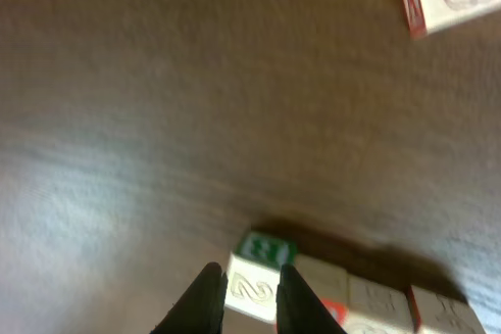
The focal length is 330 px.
How wide should I open the fingers to get around the green-B block seen at [263, 249]? (in mm) 28 millimeters
If I'm looking through this camera, how far away is the green-B block seen at [263, 249]? (in mm) 174 millimeters
